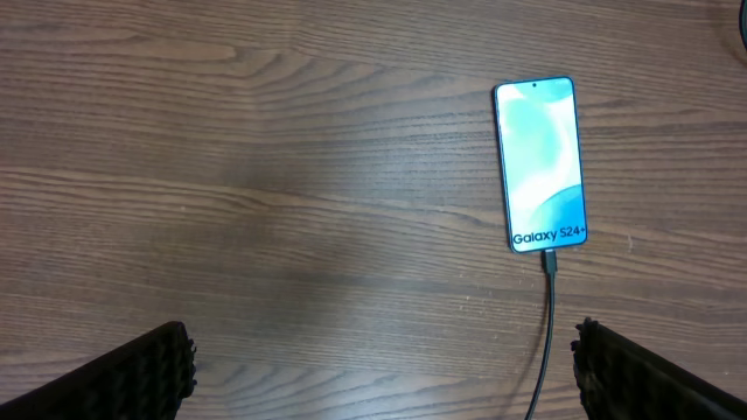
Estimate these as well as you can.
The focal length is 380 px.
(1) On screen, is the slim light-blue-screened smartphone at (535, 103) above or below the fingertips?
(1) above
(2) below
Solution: 1
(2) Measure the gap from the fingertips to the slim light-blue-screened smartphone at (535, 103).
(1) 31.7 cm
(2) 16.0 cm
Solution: 1
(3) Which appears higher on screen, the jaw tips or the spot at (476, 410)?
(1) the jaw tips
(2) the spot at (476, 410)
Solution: 1
